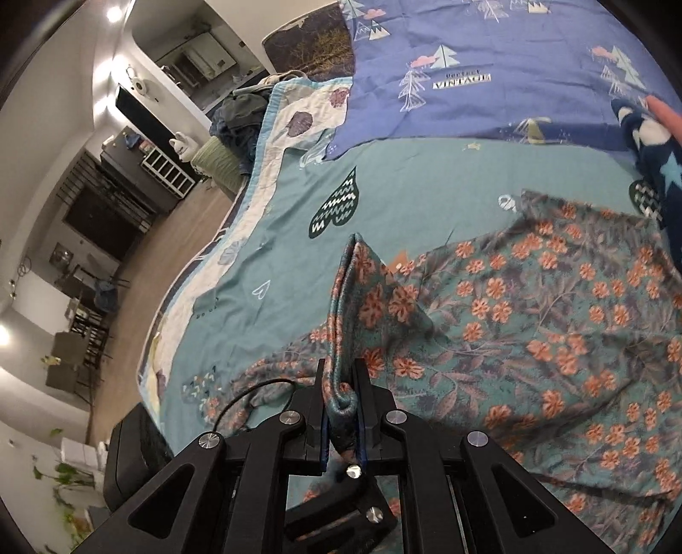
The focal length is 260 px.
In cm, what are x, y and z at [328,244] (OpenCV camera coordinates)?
(-2.5, -10.6, 50.6)

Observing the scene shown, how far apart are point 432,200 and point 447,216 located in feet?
0.162

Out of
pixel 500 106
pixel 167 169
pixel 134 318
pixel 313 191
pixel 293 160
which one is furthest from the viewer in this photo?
pixel 167 169

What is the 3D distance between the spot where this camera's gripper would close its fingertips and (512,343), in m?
0.156

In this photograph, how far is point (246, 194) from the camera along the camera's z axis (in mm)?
881

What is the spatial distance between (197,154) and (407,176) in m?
0.965

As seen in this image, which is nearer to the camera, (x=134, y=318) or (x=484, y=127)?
(x=484, y=127)

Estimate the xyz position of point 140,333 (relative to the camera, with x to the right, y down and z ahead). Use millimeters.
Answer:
(-2101, 358, 2137)

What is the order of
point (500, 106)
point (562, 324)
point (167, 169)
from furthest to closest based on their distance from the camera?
point (167, 169)
point (500, 106)
point (562, 324)

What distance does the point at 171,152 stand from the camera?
9.084 feet

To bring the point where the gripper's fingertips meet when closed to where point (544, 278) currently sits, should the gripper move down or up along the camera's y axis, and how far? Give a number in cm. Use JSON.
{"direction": "up", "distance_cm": 5.5}

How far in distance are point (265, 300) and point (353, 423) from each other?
0.506 meters

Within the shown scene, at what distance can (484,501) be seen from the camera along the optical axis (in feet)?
0.138

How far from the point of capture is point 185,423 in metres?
0.510

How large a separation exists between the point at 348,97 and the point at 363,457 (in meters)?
1.017

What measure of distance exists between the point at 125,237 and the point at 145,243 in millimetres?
495

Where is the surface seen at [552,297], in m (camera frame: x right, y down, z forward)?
(0.193, -0.001, 0.182)

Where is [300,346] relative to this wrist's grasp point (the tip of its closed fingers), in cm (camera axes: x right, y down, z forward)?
(-6.5, 3.8, 27.4)

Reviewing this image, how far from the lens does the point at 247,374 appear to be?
1.492 ft

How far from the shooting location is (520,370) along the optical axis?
6.68 inches

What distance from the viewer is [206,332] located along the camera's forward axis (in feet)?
1.981

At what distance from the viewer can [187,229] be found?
8.523 ft

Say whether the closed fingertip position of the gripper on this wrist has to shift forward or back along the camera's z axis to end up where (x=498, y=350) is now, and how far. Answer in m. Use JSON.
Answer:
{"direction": "forward", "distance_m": 0.061}

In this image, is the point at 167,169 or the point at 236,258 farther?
the point at 167,169

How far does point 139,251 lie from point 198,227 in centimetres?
235.0

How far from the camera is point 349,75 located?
750 mm
